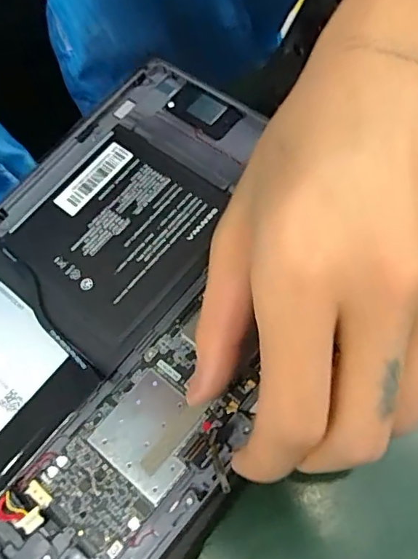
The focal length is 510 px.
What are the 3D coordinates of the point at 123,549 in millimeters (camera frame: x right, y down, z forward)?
(-32, 101, 180)

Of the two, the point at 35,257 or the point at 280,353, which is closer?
the point at 280,353

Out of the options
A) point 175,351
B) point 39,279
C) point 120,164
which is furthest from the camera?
point 120,164

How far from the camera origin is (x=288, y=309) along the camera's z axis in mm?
136

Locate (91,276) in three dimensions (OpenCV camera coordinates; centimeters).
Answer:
(-5.3, 0.1, 23.2)

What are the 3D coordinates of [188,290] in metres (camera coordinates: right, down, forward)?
(-0.009, 0.007, 0.221)

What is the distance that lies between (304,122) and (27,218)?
14.9 cm

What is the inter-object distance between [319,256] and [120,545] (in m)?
0.130

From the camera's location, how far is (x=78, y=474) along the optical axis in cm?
19.4

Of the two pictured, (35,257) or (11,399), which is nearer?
(11,399)

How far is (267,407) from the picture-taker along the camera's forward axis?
0.140 m

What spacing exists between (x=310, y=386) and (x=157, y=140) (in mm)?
168

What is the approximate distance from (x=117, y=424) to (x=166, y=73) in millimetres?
186

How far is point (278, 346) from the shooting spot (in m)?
0.138

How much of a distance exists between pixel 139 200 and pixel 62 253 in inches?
1.74

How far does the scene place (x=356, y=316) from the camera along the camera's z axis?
137 millimetres

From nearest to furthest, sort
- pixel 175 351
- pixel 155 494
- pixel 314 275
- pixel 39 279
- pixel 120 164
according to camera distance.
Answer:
pixel 314 275 < pixel 155 494 < pixel 175 351 < pixel 39 279 < pixel 120 164

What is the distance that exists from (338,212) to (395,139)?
33mm

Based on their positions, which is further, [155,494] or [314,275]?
[155,494]

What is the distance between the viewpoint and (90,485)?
19.1 cm

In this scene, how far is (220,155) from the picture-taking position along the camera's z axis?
253 mm

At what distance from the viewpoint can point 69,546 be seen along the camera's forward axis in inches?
7.20

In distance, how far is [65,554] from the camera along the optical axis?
0.181m
